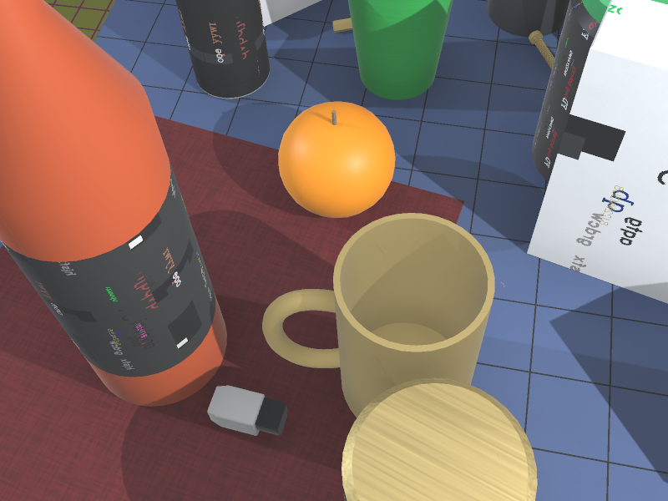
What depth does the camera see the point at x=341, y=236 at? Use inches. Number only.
19.2
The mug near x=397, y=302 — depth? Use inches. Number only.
16.8
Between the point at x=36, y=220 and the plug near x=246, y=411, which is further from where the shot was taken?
plug near x=246, y=411
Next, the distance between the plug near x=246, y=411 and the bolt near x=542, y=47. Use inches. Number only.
13.1
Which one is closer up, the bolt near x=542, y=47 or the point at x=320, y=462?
point at x=320, y=462
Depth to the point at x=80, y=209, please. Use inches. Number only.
11.1
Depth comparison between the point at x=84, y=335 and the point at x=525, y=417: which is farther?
point at x=525, y=417
